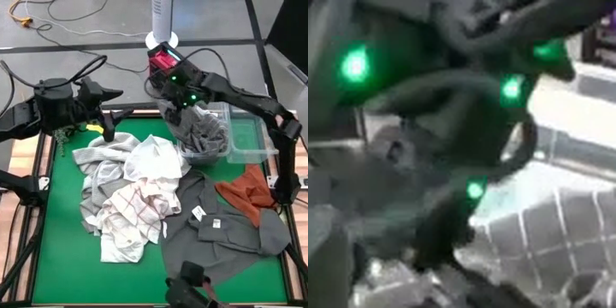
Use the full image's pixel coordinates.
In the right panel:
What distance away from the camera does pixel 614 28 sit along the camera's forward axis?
2137mm

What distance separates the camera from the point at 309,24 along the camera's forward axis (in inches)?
11.68

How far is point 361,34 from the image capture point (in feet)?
0.957

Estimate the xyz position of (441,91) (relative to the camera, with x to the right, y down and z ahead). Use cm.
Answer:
(-1.0, -3.0, 32.6)

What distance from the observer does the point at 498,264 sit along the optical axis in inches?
21.16

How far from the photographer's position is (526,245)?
0.541 metres

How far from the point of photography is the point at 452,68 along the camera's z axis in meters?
0.321

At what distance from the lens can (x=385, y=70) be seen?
301mm

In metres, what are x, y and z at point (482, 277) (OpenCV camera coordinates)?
(0.011, 0.067, 0.377)

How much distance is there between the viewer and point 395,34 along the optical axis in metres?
0.300
